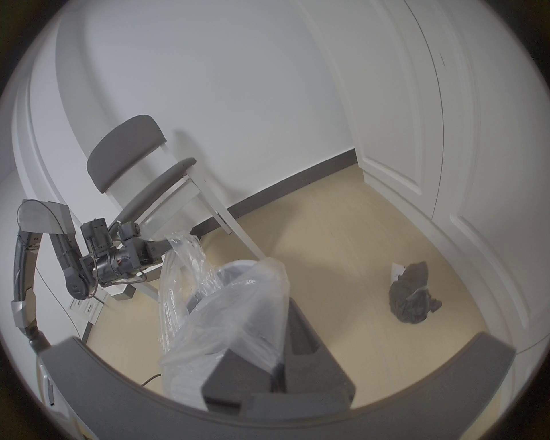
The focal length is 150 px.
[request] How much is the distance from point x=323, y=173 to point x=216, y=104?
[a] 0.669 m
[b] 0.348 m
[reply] a
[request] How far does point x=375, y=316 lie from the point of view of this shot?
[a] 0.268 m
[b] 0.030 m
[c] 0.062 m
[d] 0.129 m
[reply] a
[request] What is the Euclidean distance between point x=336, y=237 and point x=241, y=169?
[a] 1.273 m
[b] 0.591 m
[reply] b
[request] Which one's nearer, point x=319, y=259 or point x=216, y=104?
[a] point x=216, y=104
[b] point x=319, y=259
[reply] b
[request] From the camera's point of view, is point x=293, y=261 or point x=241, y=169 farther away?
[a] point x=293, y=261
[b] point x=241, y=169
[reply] b
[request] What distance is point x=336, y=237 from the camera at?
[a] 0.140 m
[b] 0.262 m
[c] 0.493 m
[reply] c
